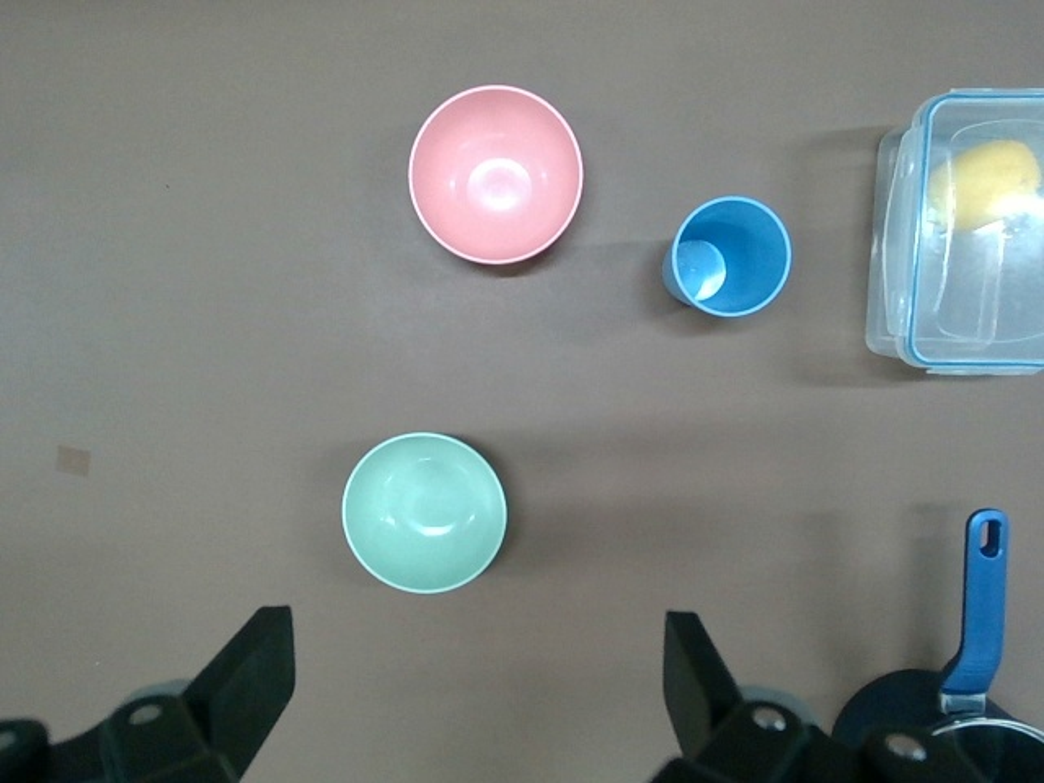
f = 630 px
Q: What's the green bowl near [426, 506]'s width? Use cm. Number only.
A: 13.7
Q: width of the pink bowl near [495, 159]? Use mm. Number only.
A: 135
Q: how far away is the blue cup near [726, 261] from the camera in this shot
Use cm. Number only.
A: 53.1
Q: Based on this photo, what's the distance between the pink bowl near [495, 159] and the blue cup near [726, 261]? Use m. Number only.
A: 0.212
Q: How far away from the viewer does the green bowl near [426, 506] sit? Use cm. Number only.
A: 56.4
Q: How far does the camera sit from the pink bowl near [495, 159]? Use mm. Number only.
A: 524
